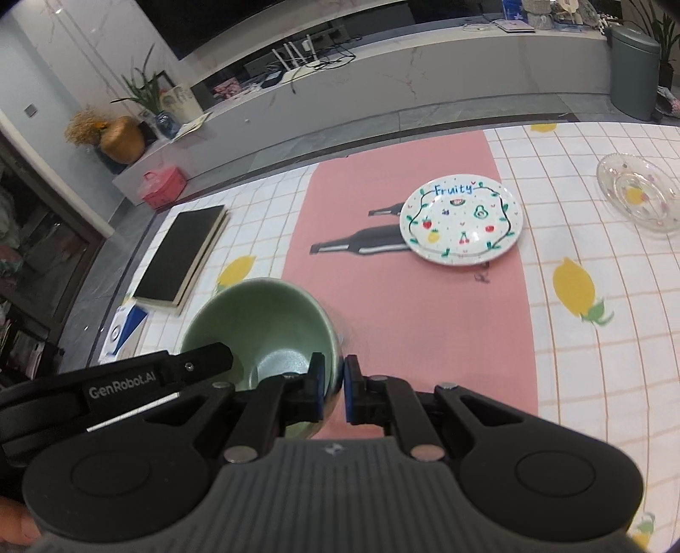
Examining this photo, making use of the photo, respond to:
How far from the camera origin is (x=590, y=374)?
20.6 cm

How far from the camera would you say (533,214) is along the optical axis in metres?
0.31

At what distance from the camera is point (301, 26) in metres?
1.16

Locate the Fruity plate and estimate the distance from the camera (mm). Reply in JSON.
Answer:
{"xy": [460, 219], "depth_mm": 341}

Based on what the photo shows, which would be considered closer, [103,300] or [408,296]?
[408,296]

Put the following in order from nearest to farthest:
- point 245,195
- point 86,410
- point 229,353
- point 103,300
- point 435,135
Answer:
point 86,410 → point 229,353 → point 245,195 → point 435,135 → point 103,300

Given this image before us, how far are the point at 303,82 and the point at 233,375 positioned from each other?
1.43 metres

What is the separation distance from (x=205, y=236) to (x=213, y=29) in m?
1.36

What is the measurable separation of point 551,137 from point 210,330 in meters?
0.51

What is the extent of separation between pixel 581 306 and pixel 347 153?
3.842ft

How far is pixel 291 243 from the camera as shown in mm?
440

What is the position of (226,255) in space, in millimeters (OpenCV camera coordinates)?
(-174, -49, 488)

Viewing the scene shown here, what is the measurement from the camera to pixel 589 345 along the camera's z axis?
0.717 ft

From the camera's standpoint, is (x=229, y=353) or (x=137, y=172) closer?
(x=229, y=353)

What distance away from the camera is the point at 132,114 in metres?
1.60

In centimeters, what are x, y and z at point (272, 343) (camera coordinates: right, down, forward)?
(-3.4, 3.1, 17.1)

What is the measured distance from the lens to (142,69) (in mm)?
1299

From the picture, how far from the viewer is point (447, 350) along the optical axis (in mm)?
279
